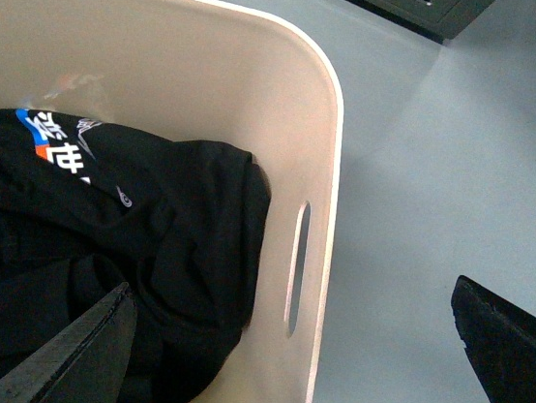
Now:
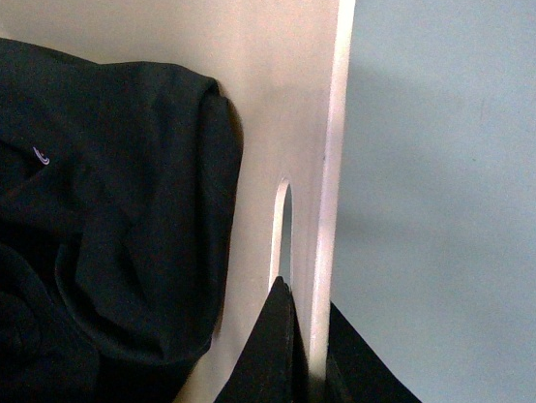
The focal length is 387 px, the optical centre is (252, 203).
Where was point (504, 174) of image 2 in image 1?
hidden
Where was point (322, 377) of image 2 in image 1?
on the gripper
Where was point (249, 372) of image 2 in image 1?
on the gripper
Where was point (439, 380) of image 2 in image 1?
out of view
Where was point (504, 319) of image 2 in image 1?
out of view
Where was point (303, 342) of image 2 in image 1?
on the gripper
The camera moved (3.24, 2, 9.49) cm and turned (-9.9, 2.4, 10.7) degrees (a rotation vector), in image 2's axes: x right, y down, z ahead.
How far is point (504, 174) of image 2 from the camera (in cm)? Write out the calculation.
Same point in image 1: hidden, so can't triangulate
Depth ~ 33.9 cm
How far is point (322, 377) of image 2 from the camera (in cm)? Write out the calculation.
Same point in image 1: it moves with the camera, so can't triangulate
Depth ~ 7.3 cm
